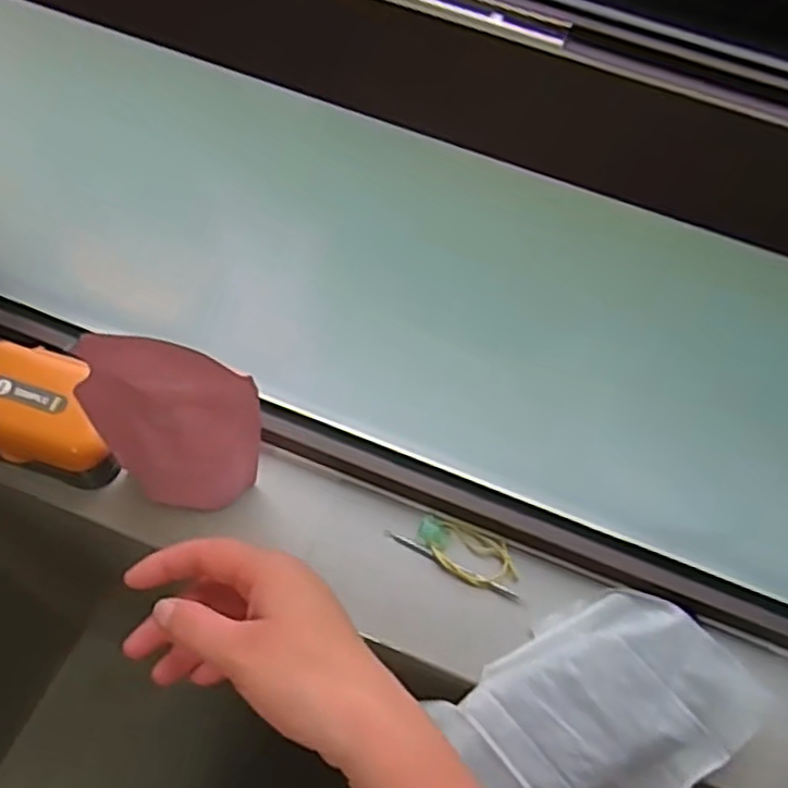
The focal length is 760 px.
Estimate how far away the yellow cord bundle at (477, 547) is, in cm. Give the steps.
Edge pixels: (435, 546), (515, 583)
Physical span ≈ 6.6 cm
Span in pixels = √((515 − 435)² + (583 − 546)²) = 88 px
Depth = focal length × physical span ÷ span in pixels = 760 × 6.6 ÷ 88 = 57.0 cm
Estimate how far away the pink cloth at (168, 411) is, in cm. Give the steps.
Edge pixels: (76, 399), (259, 399)
Physical span ≈ 12.1 cm
Span in pixels = 259 − 76 = 183 px
Depth = focal length × physical span ÷ span in pixels = 760 × 12.1 ÷ 183 = 50.3 cm
